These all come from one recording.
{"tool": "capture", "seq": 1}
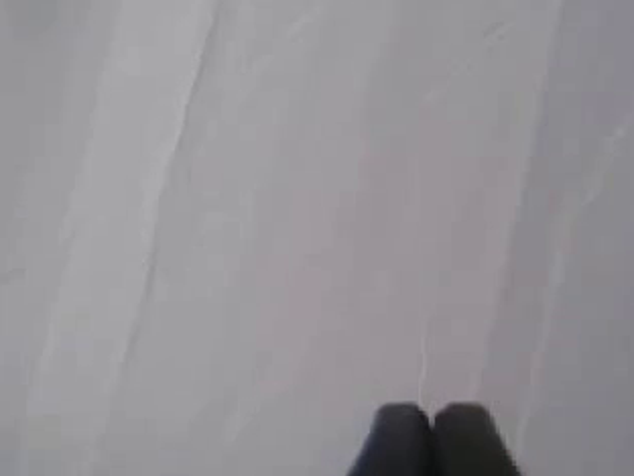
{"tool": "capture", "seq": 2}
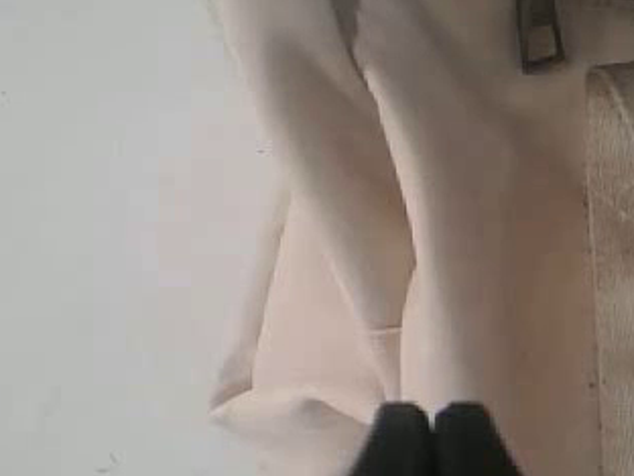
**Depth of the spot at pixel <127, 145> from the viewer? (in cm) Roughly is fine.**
41

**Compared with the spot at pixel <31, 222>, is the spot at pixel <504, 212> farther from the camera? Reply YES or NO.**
NO

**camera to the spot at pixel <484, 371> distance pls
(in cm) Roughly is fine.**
19

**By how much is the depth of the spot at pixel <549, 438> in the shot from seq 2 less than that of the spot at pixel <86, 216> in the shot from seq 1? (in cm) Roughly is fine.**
61

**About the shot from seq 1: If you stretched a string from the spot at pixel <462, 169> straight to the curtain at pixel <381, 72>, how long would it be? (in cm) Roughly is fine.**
10

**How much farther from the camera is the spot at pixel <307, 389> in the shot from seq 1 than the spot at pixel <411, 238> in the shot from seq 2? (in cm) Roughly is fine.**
58

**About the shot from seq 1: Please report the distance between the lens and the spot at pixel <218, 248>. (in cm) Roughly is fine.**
79

